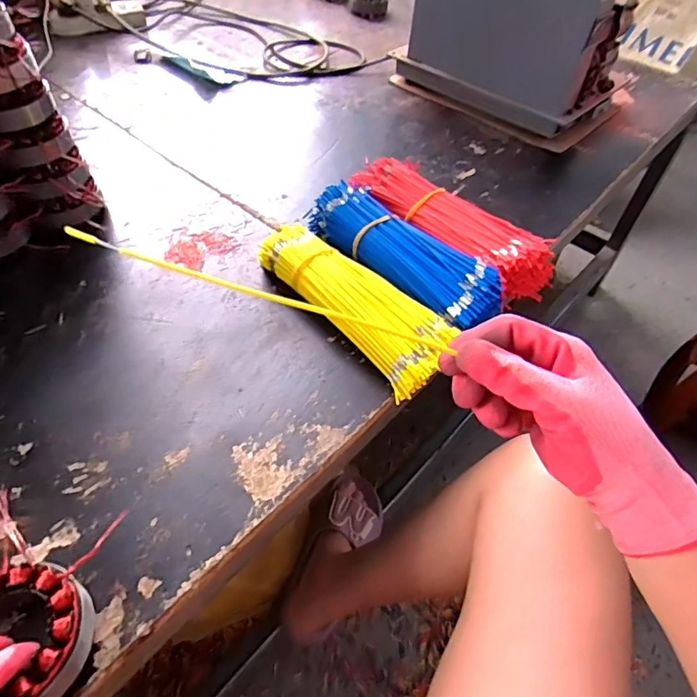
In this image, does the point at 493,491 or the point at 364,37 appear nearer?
the point at 493,491

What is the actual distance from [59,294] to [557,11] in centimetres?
72.6

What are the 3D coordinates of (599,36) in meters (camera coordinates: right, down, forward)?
(0.354, -0.440, 0.725)

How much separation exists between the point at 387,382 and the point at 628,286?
46.48 inches

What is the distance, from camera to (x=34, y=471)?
1.376ft

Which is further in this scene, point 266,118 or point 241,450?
point 266,118

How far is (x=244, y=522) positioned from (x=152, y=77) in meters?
0.803

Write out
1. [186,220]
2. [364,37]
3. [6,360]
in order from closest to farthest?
[6,360], [186,220], [364,37]

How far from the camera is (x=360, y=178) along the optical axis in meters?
0.647

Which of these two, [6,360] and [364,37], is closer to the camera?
[6,360]

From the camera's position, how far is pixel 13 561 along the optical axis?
341mm

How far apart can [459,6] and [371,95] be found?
0.187 m

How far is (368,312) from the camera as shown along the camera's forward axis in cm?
49.9

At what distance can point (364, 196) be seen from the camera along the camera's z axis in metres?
0.612

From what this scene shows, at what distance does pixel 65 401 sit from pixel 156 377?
0.265ft

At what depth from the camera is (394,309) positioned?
1.641 feet

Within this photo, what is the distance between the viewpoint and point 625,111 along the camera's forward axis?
0.887 metres

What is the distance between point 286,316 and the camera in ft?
1.792

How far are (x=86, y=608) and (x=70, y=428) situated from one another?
0.168 m

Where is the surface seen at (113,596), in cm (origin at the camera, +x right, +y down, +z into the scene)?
(-16.4, 17.3, 35.8)

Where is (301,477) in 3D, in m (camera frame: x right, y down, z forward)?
(-0.039, 0.107, 0.425)

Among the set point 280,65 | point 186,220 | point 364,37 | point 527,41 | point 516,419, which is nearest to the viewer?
point 516,419

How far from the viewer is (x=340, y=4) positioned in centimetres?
116.1
